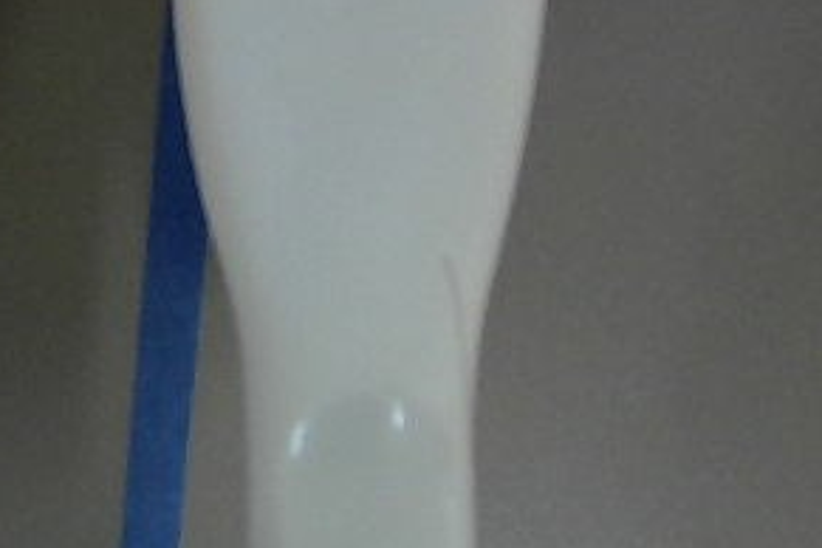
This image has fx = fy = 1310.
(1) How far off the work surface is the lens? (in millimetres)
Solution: 209 millimeters
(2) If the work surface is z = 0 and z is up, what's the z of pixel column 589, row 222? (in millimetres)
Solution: 0 millimeters
